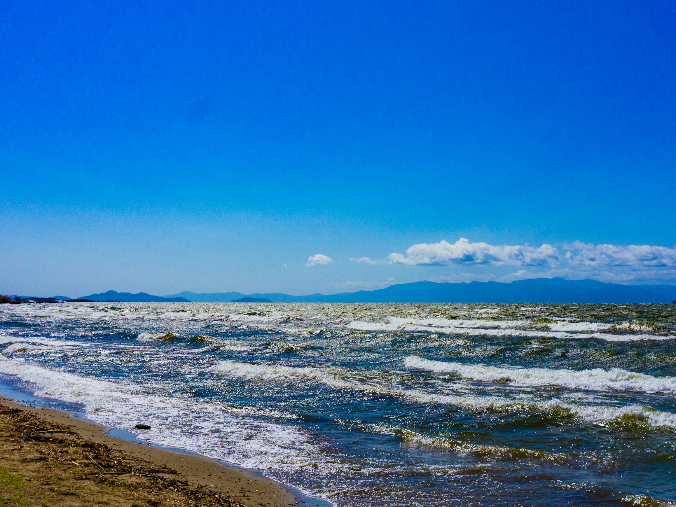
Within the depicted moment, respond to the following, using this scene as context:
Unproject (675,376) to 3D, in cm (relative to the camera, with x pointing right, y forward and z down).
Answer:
(1462, 2130, 536)

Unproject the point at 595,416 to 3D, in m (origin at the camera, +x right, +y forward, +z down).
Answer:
(7.32, 14.12, 4.67)

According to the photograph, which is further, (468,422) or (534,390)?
(534,390)

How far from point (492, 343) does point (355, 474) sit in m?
26.2

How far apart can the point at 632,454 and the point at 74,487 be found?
36.2 feet

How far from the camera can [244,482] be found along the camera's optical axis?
992 cm

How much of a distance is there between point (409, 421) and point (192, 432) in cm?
598

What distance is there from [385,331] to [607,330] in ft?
62.9

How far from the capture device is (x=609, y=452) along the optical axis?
11321 millimetres

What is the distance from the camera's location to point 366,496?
9090mm

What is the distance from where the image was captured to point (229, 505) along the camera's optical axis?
27.4ft

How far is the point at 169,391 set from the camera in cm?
2048

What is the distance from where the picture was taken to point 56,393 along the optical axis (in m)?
19.7

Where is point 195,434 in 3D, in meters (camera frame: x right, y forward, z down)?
(-3.67, 13.82, 4.77)

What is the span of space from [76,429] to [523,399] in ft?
43.8

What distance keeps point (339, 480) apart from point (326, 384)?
10903mm

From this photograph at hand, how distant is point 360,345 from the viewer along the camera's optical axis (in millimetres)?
36958

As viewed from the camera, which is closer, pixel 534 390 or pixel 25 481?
pixel 25 481

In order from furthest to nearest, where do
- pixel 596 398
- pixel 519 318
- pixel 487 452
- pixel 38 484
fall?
pixel 519 318, pixel 596 398, pixel 487 452, pixel 38 484

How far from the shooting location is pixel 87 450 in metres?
11.0

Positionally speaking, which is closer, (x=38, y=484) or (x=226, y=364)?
(x=38, y=484)

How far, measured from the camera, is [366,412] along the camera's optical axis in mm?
16231

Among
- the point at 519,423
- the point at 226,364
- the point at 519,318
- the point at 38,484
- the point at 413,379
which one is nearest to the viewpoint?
the point at 38,484
